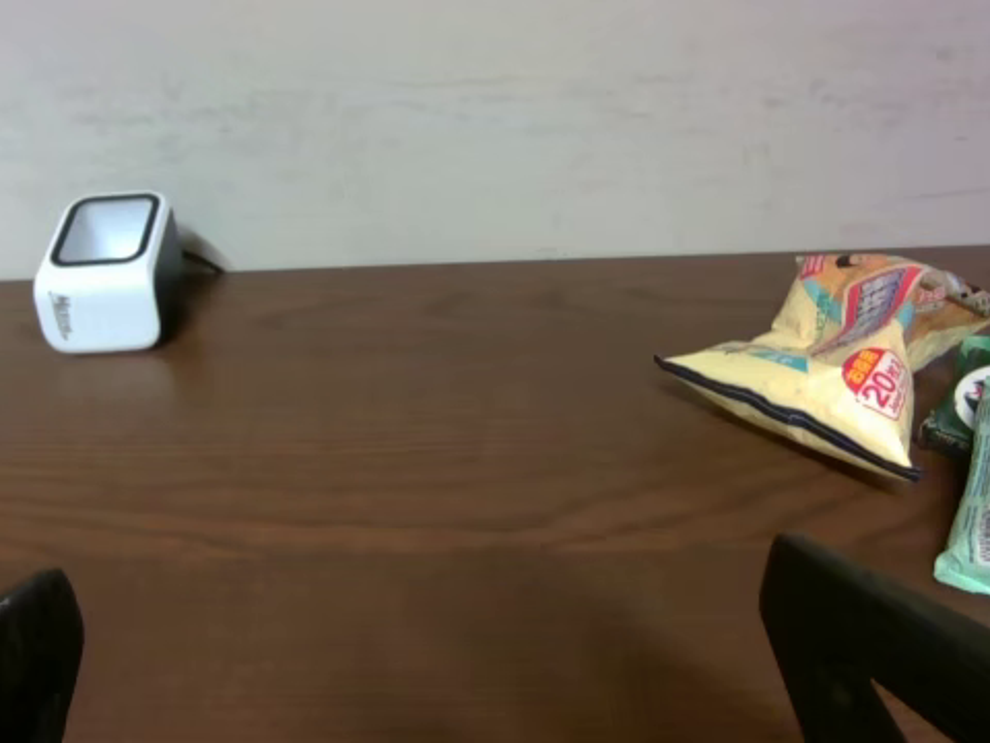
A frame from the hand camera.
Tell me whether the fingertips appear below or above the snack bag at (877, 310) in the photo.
In the photo, the fingertips are below the snack bag at (877, 310).
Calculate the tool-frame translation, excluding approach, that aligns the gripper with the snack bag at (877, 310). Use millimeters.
Shift 268 mm right and 55 mm down.
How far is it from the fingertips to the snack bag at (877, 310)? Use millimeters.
I'd put it at 397 mm.
